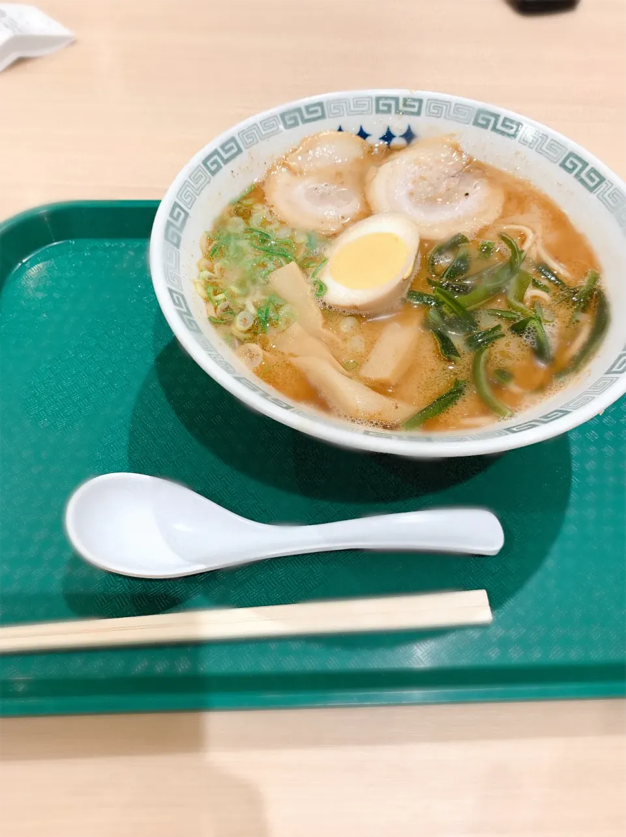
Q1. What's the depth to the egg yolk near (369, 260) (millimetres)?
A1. 307 millimetres

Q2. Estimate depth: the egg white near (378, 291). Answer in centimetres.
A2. 30 centimetres

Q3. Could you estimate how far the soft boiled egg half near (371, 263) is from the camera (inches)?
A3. 12 inches

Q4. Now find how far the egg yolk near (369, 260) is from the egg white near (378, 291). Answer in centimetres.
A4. 2 centimetres

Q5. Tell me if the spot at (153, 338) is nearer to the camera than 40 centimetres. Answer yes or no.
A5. yes

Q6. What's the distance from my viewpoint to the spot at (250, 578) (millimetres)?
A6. 260 millimetres

